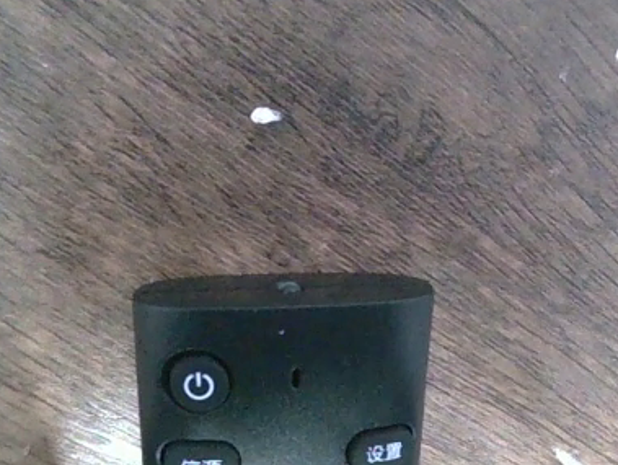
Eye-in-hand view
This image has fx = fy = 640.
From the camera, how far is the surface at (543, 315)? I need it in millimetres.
~100mm
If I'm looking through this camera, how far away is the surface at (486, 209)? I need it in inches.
~3.7in
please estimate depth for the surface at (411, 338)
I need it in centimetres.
~8.0cm
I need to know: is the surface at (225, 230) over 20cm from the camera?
no
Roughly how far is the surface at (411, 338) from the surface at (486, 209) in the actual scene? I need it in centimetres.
~2.6cm
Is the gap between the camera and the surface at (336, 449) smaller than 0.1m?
yes
